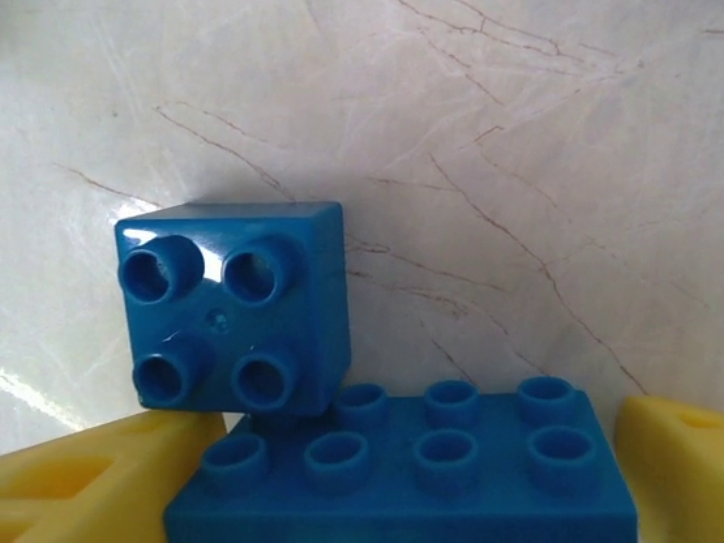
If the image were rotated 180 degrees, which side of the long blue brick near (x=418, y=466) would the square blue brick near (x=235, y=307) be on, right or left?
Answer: right
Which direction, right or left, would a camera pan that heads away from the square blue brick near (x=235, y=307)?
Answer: right
